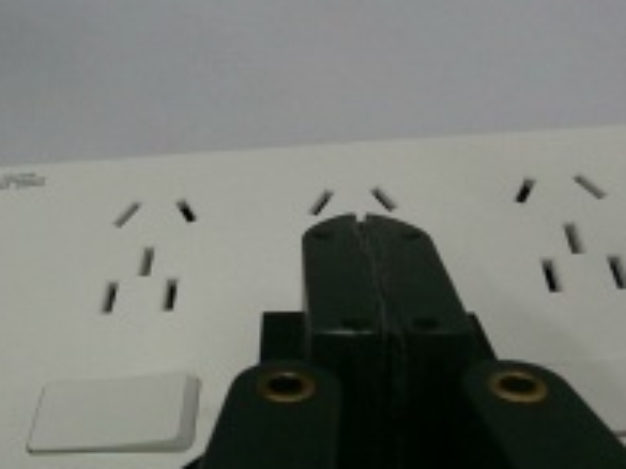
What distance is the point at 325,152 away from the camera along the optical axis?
16.4cm

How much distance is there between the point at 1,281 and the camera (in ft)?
0.481

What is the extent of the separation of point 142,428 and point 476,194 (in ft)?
0.272

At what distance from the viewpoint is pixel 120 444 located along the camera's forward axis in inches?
4.65

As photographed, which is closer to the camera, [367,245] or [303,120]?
[367,245]

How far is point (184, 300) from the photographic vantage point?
0.139m

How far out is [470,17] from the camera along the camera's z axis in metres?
0.239

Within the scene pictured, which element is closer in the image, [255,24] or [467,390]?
[467,390]

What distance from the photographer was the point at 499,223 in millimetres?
144

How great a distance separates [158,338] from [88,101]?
12.2 cm

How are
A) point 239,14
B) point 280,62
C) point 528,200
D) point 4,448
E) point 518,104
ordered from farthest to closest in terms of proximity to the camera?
point 239,14
point 280,62
point 518,104
point 528,200
point 4,448

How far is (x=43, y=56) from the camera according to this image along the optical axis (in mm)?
248

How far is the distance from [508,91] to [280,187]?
0.091m

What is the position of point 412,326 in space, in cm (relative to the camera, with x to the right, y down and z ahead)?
(1.1, 1.0, 7.7)

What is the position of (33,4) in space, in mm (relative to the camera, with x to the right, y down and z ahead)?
(-111, -91, 274)

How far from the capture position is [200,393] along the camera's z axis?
12.5 centimetres

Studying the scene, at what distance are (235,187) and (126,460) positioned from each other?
0.216ft

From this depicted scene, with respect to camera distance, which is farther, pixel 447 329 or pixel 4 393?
pixel 4 393

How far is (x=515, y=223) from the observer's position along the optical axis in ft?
0.473

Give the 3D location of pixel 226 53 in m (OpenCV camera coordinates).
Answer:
(-0.030, -0.062, 0.239)

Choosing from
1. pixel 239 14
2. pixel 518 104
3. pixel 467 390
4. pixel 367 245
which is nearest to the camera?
pixel 467 390

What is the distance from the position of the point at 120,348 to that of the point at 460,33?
0.160 m

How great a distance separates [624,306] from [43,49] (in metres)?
0.213
